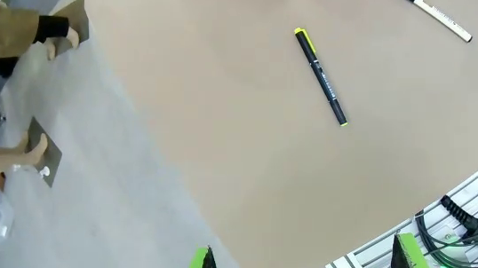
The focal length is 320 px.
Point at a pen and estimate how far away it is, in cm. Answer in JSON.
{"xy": [302, 35], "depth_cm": 38.1}
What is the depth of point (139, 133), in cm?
144.4
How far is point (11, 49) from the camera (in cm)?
112.3
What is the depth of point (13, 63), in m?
1.624
